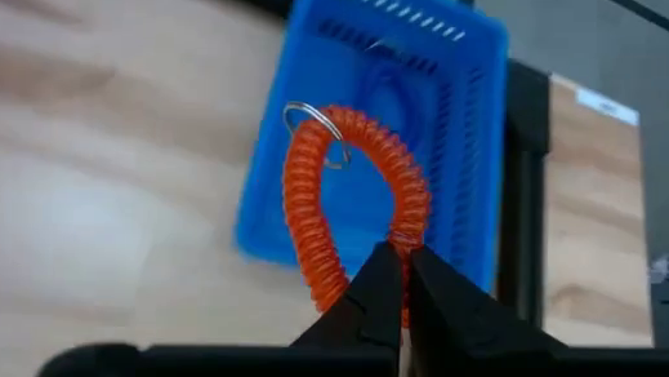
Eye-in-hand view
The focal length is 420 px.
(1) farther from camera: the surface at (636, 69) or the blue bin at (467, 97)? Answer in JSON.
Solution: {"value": "surface at (636, 69)"}
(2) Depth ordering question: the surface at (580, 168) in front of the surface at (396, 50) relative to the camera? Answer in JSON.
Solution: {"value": false}
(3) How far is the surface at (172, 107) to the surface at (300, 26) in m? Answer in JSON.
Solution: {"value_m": 0.081}
